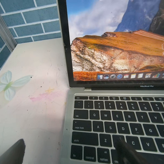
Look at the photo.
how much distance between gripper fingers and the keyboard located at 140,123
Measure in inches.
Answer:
Around 4.7in to the keyboard located at 140,123.
